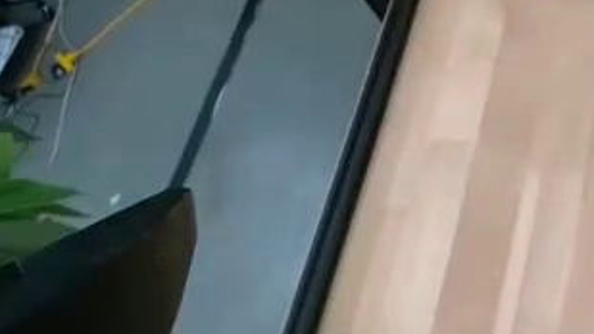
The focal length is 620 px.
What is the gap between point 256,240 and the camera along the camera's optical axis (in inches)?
70.08

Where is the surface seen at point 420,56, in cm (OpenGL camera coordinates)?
(12.2, 10.9, -60.2)

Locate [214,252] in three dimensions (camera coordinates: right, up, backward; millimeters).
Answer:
(-235, -243, -1849)

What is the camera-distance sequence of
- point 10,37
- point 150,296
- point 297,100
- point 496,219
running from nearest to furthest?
point 150,296 < point 496,219 < point 297,100 < point 10,37

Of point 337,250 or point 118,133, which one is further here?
point 118,133

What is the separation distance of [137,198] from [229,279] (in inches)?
21.70

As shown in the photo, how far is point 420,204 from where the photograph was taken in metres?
0.528

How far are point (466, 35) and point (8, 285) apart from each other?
561 millimetres

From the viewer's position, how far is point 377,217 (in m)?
0.545

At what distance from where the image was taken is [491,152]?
0.512m

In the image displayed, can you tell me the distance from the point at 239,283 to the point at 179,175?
19.76 inches

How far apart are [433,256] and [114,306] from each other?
0.438m

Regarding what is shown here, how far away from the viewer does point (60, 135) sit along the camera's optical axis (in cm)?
260.5

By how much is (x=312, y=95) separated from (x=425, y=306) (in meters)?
1.484

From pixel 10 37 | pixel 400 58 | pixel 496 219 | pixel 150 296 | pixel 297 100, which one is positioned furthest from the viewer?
pixel 10 37

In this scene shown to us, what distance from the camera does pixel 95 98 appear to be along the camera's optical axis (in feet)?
8.511

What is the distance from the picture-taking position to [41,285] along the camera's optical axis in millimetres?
75

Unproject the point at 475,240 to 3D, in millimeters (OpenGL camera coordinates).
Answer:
(140, -57, -484)

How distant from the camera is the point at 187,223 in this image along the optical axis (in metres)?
0.109

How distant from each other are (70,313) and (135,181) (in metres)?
2.186

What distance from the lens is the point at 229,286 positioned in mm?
1756

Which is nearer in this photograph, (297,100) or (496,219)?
(496,219)

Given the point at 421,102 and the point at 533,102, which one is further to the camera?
the point at 421,102
